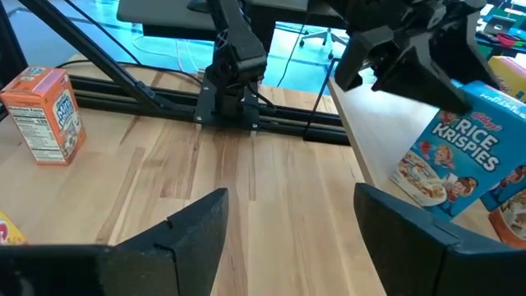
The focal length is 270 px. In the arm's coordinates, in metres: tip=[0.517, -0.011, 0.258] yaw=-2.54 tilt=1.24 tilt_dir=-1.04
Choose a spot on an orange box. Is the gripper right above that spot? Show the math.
Orange box: pixel (37, 95)
Spot straight below the gripper: below the picture
Gap right in the picture ≈ -0.267 m
Gap up in the picture ≈ 0.209 m
Picture right, in the arm's axes = (cos(yaw), sin(yaw)) = (cos(-2.54), sin(-2.54)) = (-0.824, -0.566)
Picture up, in the arm's axes = (-sin(yaw), cos(yaw)) = (0.566, -0.824)
Move = gap right × picture right + gap up × picture up = -0.267 × (-0.824, -0.566) + 0.209 × (0.566, -0.824) = (0.338, -0.021) m
Goal = tip + move = (0.517, -0.011) + (0.338, -0.021) = (0.855, -0.032) m
Length of the move = √(0.338² + (-0.021)²) = 0.339 m
Lined up (within 0.02 m)? 0.339 ≥ 0.02, so no
